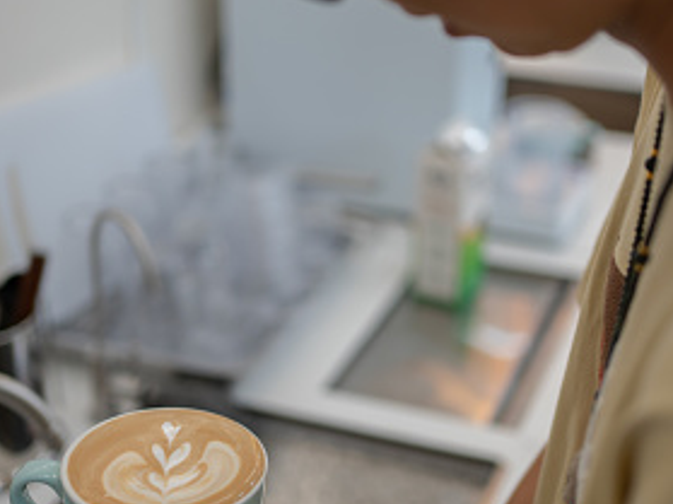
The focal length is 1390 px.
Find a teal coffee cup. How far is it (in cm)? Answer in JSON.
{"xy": [155, 485], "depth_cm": 76.1}
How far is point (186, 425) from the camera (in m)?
0.799
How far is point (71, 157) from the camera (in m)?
1.410
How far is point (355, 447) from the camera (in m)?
1.230
